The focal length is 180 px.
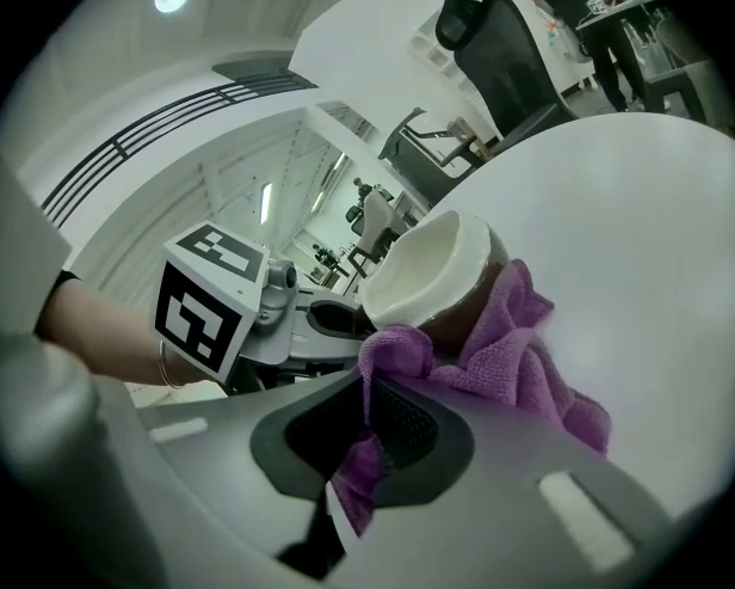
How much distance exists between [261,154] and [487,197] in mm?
3300

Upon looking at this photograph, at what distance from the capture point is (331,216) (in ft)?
14.29

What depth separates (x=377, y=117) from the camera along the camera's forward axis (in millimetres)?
2170

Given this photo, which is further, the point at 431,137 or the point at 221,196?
the point at 221,196

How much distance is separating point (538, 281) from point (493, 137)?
3164mm

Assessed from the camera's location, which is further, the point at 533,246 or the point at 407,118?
the point at 407,118

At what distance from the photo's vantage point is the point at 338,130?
1950mm

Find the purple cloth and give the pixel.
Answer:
(518, 360)

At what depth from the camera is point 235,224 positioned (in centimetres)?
282.5

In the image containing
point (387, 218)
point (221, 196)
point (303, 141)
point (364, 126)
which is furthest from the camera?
point (364, 126)

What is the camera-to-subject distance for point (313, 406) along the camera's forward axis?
6.7 centimetres

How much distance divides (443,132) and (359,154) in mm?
1197

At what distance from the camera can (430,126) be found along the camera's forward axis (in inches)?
52.59

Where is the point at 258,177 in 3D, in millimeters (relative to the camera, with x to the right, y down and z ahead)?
(-1870, -1966, 2472)

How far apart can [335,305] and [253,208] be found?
3939 mm

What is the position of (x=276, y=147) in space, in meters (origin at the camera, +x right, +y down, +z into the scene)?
(-1.501, -2.368, 2.255)

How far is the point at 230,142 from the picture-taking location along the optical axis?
4.283 feet

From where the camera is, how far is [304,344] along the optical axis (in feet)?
0.43
